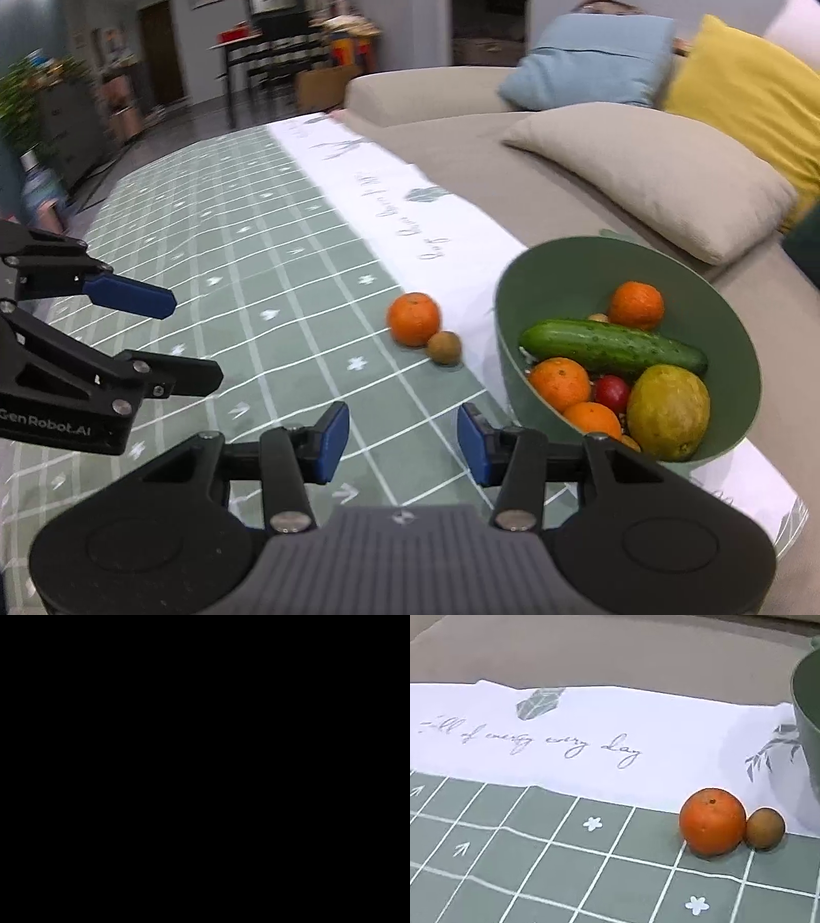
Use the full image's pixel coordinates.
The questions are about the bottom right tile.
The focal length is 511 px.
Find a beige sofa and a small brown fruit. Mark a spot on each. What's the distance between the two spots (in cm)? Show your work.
Beige sofa: pixel (679, 635), depth ~ 56.4 cm
Small brown fruit: pixel (764, 828), depth ~ 32.8 cm
Difference across the image ~ 24.1 cm
Depth difference = 56.4 - 32.8 = 23.6 cm
Distance = sqrt(difference across the image**2 + depth difference**2) = sqrt(24.1**2 + 23.6**2) = 33.7 cm
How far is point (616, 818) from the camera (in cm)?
37.5
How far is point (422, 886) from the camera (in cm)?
34.4
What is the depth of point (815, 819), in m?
0.356
